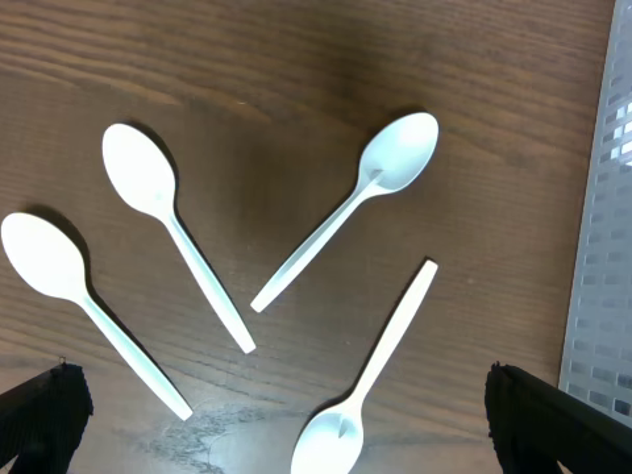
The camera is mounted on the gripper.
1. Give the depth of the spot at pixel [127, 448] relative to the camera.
Approx. 25.8 centimeters.
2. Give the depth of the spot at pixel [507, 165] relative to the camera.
Approx. 30.0 centimeters.
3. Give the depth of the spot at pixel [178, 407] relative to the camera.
Approx. 26.3 centimeters.
